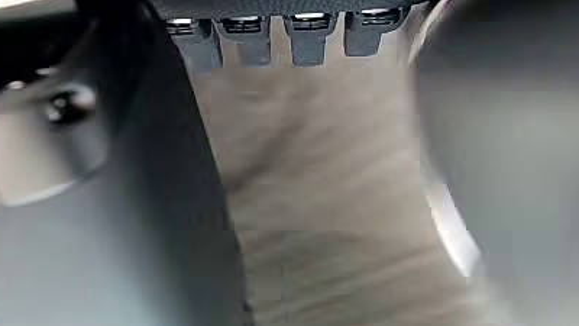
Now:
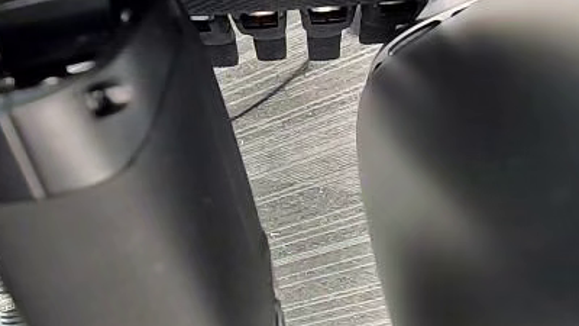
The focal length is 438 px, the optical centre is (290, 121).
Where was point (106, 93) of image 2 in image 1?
moved
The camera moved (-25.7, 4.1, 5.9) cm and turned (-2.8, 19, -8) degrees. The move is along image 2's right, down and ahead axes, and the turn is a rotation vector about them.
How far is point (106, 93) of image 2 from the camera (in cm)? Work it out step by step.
In image 1: it moved, so can't triangulate
Estimated depth ≈ 5.0 cm
